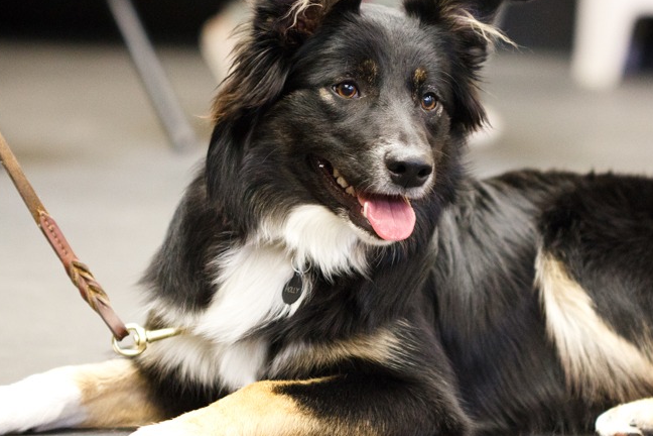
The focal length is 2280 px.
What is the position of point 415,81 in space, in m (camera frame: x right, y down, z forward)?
(0.21, -0.33, 5.50)

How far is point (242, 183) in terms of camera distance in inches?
213

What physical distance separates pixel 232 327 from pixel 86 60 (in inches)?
633

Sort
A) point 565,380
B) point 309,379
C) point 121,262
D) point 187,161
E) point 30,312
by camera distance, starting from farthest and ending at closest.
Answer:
point 187,161 > point 121,262 > point 30,312 > point 565,380 > point 309,379

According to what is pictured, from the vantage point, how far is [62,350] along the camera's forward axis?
21.9 feet

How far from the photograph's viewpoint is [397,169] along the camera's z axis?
5.12 meters

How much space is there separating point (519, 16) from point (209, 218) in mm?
18935

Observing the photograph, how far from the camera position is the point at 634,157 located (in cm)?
1396

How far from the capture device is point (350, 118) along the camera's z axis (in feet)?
17.5

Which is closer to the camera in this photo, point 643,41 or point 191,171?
point 191,171

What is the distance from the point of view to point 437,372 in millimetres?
5401

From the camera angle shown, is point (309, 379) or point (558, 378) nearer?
point (309, 379)

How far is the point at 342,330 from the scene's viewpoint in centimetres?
525

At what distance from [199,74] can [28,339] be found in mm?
13231

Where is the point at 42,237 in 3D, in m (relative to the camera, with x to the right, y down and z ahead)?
(-1.18, 0.08, 9.53)

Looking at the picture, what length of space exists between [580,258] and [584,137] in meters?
9.26

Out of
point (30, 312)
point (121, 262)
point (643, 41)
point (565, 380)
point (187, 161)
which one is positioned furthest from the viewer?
point (643, 41)

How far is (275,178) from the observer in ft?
17.9

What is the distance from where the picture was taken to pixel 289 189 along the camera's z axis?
5452 mm

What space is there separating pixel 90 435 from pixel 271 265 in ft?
1.91

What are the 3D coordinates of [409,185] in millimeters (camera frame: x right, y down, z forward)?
(188, -74, 5162)

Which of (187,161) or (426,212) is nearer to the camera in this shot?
(426,212)

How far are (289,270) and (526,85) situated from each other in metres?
15.7
